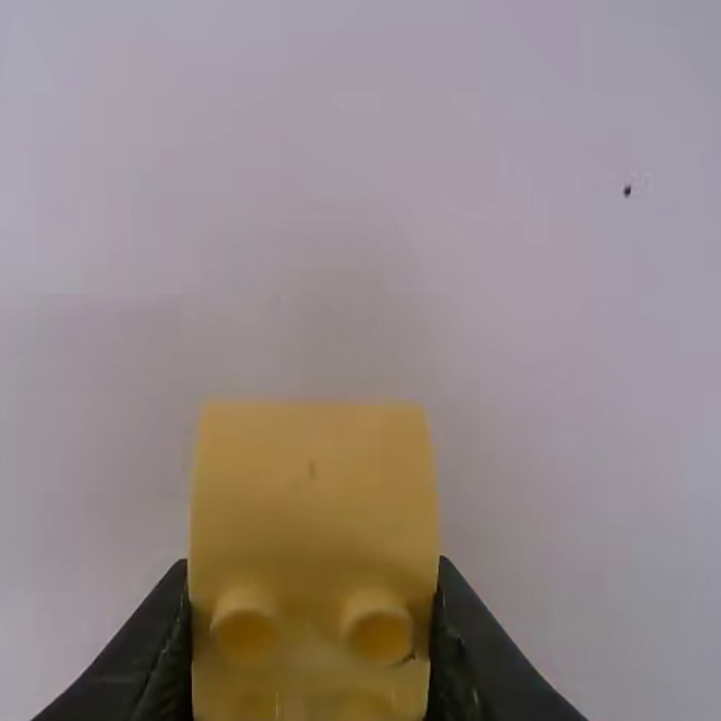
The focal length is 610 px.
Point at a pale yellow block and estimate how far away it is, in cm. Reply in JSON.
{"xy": [314, 571], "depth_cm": 7.6}
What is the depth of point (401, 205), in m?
0.132
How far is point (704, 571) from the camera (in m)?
0.135
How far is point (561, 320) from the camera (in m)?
0.132
